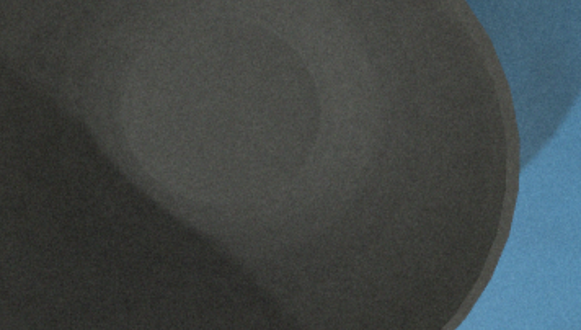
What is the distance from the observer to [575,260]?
0.920ft

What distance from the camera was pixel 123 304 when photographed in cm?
25.6

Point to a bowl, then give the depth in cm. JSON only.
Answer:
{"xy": [211, 152], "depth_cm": 25.8}

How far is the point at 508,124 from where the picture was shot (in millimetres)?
202

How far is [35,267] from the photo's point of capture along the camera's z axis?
24.4cm
